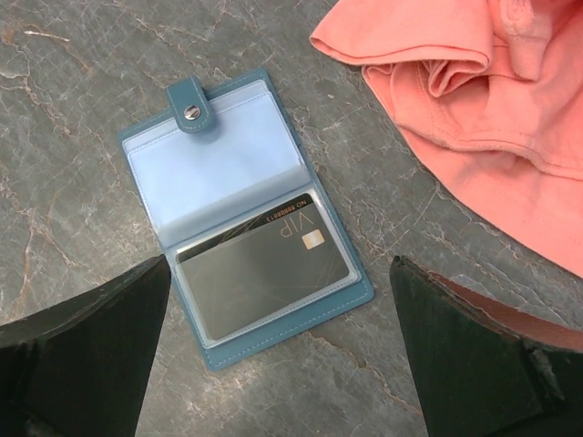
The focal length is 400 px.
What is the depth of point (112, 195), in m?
0.247
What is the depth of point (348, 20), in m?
0.249
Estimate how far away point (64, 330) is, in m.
0.079
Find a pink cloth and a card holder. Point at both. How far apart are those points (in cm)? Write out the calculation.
Pink cloth: at (519, 86), depth ≈ 20.6 cm
Card holder: at (270, 277), depth ≈ 22.2 cm
Offset in the image plane ≈ 16.8 cm
Depth offset = 22.2 − 20.6 = 1.6 cm
Straight-line distance = √(offset in the image plane² + depth offset²) = √(16.8² + 1.6²) = 16.9 cm
